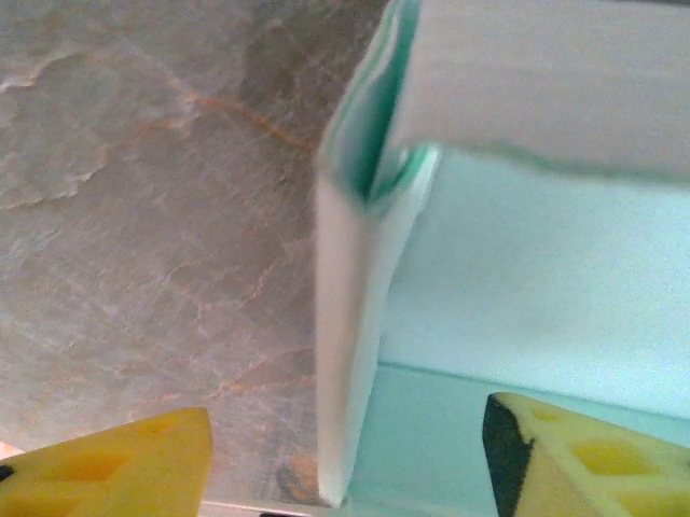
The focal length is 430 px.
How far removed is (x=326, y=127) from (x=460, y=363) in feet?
0.269

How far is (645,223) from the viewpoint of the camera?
0.076 metres

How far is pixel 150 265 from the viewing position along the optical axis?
11.9cm

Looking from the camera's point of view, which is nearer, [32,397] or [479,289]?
[479,289]

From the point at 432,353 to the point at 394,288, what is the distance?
31mm

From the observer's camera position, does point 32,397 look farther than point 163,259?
Yes

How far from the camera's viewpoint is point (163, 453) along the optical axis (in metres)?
0.073

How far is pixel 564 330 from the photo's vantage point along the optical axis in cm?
10.3

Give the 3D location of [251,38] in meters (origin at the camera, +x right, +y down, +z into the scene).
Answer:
(-0.014, -0.034, 0.066)

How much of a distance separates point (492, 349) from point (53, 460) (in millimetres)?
100

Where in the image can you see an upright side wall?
(345, 357)

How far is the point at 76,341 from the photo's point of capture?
0.173 meters

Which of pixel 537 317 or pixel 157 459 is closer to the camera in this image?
pixel 157 459

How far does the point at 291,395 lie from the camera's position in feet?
0.551

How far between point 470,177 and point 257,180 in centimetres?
4.2

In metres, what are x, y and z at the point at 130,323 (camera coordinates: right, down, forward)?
(-0.074, 0.023, 0.150)

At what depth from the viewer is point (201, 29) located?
0.066 meters

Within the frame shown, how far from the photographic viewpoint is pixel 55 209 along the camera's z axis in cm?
10.8
